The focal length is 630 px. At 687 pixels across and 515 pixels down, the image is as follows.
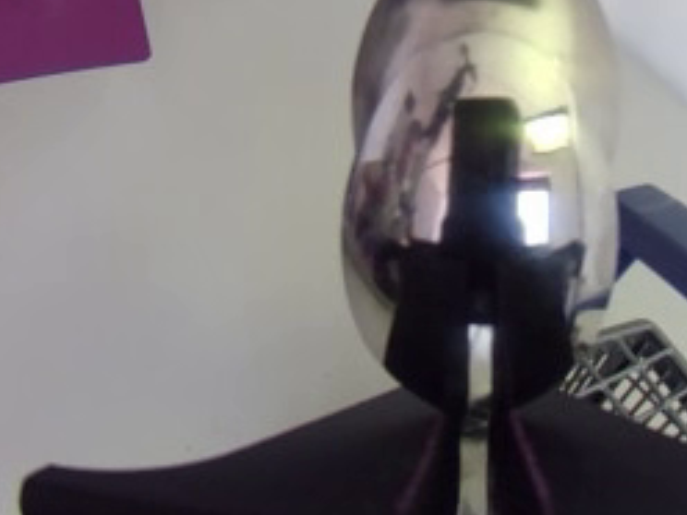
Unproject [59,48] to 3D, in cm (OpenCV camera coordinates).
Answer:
(-26.0, -17.5, 49.8)

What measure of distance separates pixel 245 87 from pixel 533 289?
46.2cm

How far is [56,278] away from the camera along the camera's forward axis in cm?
34.3

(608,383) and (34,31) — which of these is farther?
(34,31)

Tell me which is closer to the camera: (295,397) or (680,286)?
(680,286)

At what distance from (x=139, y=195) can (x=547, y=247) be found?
0.37m

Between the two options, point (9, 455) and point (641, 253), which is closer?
point (641, 253)

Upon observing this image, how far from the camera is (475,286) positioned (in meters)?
0.07

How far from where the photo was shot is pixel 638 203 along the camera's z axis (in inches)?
4.92

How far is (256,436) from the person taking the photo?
0.981 ft

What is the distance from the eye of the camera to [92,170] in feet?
1.34

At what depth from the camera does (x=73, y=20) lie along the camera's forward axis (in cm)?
53.3

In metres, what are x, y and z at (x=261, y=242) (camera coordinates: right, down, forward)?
(-0.051, -0.009, 0.387)

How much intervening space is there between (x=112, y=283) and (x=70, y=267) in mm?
30

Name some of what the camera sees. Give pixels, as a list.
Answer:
- steel spoon (466, 112)

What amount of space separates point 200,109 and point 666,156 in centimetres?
41.9

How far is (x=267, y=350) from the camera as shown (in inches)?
13.18

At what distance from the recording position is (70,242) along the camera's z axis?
363 millimetres
